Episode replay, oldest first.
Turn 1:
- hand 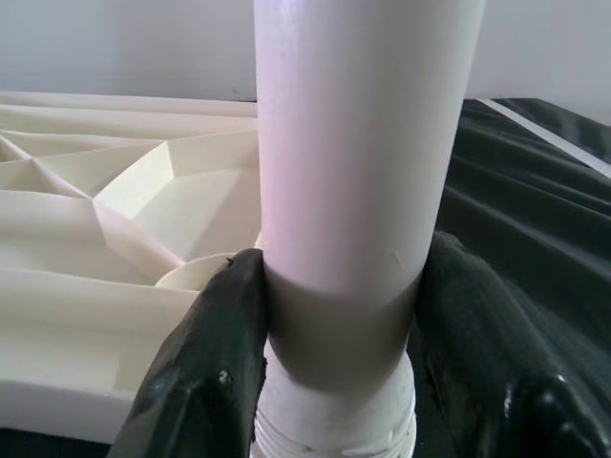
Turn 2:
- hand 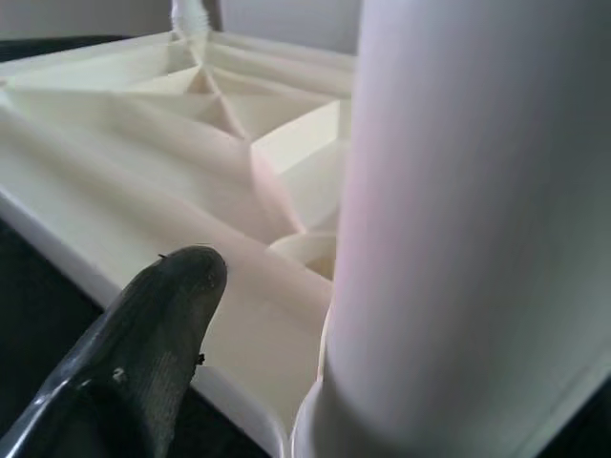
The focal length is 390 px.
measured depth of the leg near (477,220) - 1.8 in
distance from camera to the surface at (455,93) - 1.5 in
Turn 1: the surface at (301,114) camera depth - 2.5 in
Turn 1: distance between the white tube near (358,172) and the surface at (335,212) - 0.3 in
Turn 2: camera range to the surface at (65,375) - 2.4 in
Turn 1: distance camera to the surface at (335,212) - 2.6 in
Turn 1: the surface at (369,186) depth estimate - 2.5 in
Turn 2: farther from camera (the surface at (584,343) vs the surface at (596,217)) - The surface at (584,343)
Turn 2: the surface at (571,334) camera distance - 2.6 in
